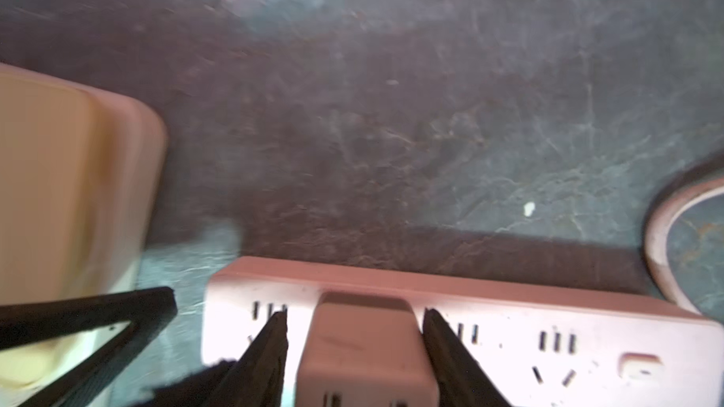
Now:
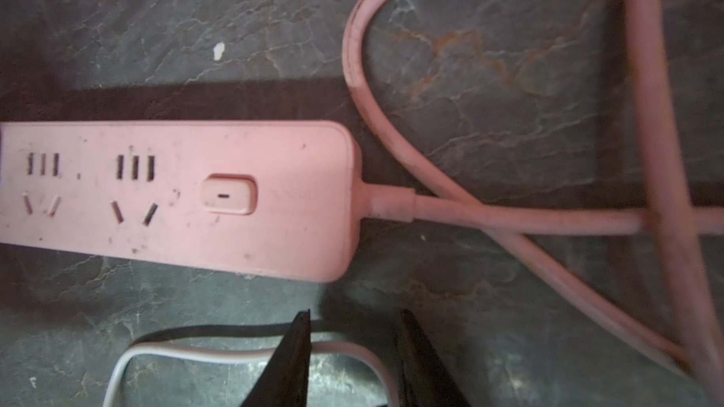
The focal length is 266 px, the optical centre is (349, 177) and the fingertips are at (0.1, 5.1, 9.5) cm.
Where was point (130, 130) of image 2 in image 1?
[553, 313]
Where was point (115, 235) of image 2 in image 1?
[535, 392]
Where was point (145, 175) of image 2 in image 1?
[567, 349]
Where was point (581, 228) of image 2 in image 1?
out of view
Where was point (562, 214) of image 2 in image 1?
out of view
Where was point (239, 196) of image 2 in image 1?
[658, 373]
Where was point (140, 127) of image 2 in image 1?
[562, 312]
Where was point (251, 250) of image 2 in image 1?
[652, 405]
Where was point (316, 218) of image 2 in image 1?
[702, 384]
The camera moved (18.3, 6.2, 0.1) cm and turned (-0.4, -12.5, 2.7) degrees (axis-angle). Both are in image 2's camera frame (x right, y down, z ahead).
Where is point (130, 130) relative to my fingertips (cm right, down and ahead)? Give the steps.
Match in image 1: (553, 313)
Lens distortion: small
Corrected for the turn = (553, 313) rotated by (0.4, 12.5, -2.7) degrees = (673, 329)
Parallax in x = 673 - 130 = 543 px
Pixels from centre = 673 - 349 = 324 px
Depth = (focal length * move right - pixels from centre * move ahead) / parallax = (266 * 18.3 - 324 * 0.1) / 543 = (4867.8 - 32.4) / 543 = 4835.4 / 543 = 8.9 cm
Right of the camera = (x - centre x) * depth / focal length = (130 - 349) * 8.9 / 266 = -7.3 cm
Down from the camera = (y - centre y) * depth / focal length = (130 - 177) * 8.9 / 266 = -1.6 cm
Offset = (right, down, depth) - fingertips = (-7.3, -1.6, 8.9) - (0.1, 5.1, 9.5) = (-7.4, -6.7, -0.6) cm
Between the fingers? no
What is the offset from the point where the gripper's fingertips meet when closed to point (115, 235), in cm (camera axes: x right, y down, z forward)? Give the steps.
Match in image 1: (535, 392)
Lens distortion: small
Corrected for the turn = (535, 392) rotated by (0.4, 12.5, -2.7) degrees = (650, 423)
Parallax in x = 650 - 115 = 535 px
Pixels from centre = 650 - 349 = 301 px
Depth = (focal length * move right - pixels from centre * move ahead) / parallax = (266 * 18.3 - 301 * 0.1) / 535 = (4867.8 - 30.1) / 535 = 4837.7 / 535 = 9.0 cm
Right of the camera = (x - centre x) * depth / focal length = (115 - 349) * 9.0 / 266 = -7.9 cm
Down from the camera = (y - centre y) * depth / focal length = (235 - 177) * 9.0 / 266 = 2.0 cm
Offset = (right, down, depth) - fingertips = (-7.9, 2.0, 9.0) - (0.1, 5.1, 9.5) = (-8.0, -3.1, -0.5) cm
Between the fingers? no
